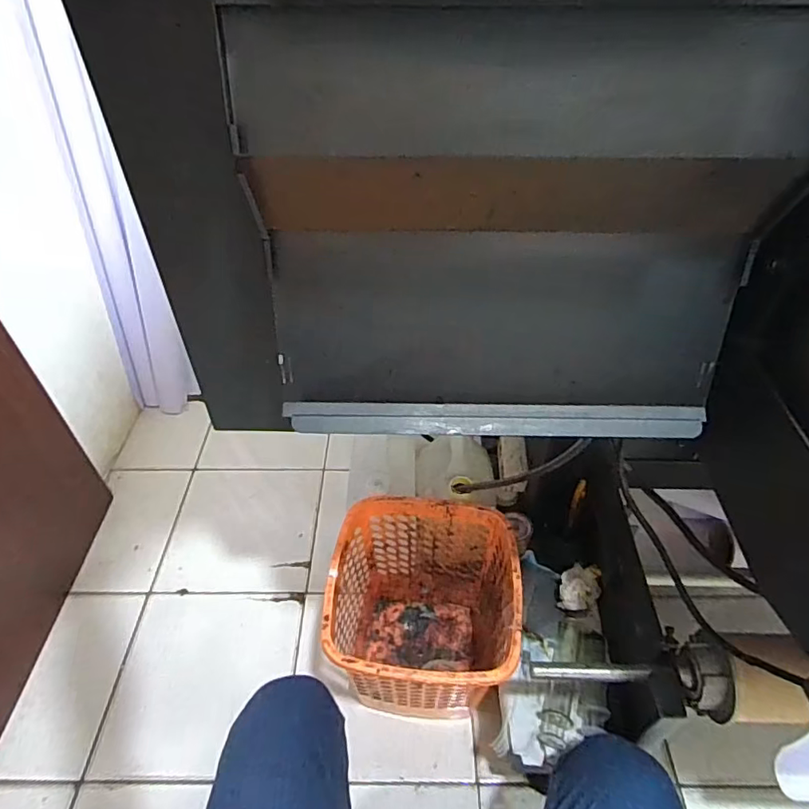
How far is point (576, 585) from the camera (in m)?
0.815
